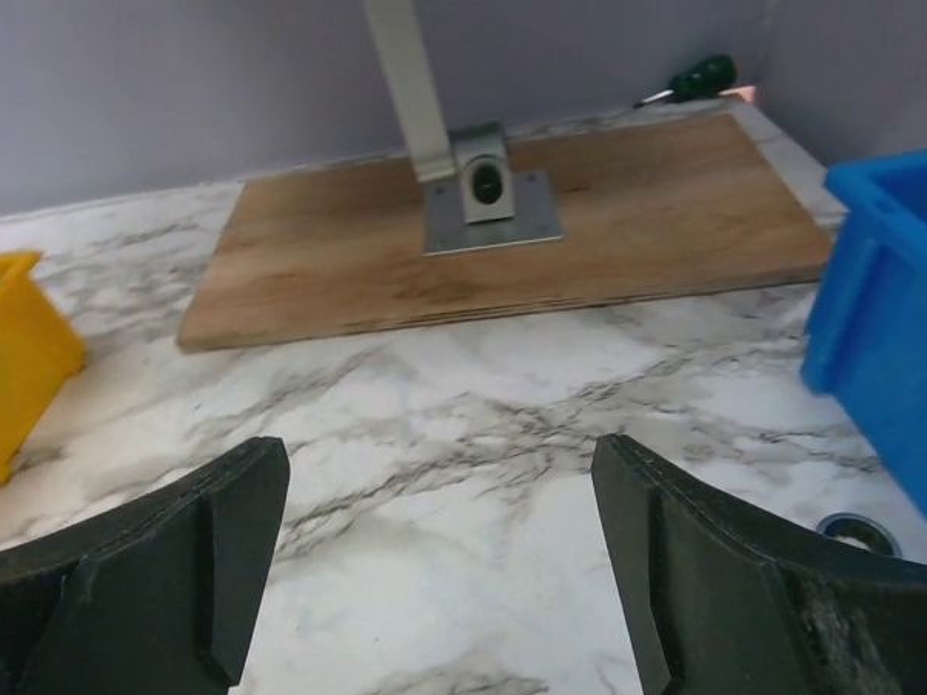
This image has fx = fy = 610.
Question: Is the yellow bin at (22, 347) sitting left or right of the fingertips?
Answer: left

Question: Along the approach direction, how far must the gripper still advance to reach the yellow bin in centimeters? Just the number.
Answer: 17.1

